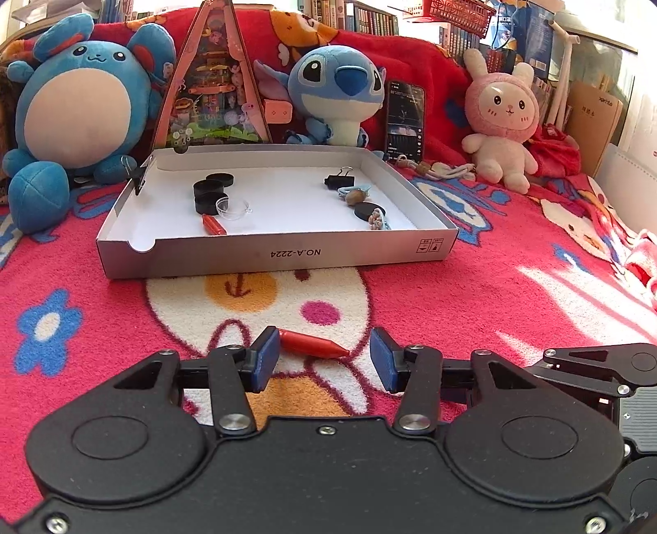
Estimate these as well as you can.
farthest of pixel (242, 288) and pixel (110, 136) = pixel (110, 136)
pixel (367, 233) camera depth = 23.6 cm
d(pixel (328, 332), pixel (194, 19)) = 38.2 cm
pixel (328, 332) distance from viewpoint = 19.4 cm
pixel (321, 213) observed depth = 31.8 cm
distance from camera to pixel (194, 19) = 26.2 cm
